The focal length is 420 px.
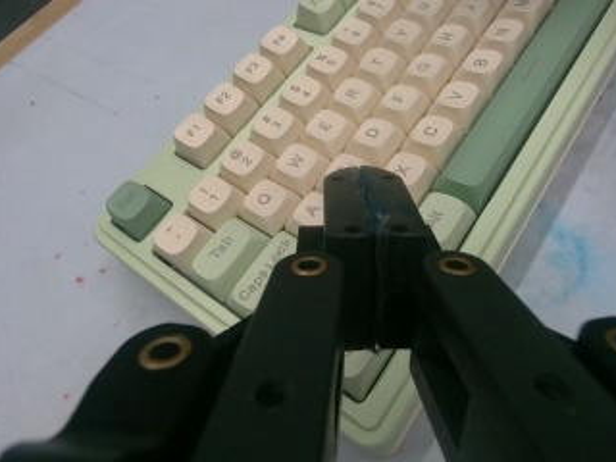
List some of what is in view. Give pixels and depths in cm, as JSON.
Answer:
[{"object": "keyboard", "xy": [391, 87], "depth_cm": 16.2}]

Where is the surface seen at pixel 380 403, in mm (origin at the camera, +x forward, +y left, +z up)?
(116, -20, -48)

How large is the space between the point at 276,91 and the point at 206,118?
0.032 m

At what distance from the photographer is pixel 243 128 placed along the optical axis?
17.8cm

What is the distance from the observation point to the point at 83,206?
22.9cm

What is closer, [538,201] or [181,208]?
[538,201]

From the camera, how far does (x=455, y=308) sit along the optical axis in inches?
2.57

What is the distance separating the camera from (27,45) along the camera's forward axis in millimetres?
356

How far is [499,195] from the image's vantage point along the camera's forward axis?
134 millimetres

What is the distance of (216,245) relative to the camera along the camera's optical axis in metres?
0.147

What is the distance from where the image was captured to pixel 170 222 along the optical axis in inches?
6.09

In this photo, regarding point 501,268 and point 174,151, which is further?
point 174,151

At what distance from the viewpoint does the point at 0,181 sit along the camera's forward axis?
0.866 ft

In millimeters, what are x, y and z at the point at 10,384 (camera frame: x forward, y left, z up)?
(185, 126, -65)

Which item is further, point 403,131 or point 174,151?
point 174,151

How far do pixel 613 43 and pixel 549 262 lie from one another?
0.092 m

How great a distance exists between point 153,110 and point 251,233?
14.9 cm

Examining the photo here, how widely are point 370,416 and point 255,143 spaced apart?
10.9cm
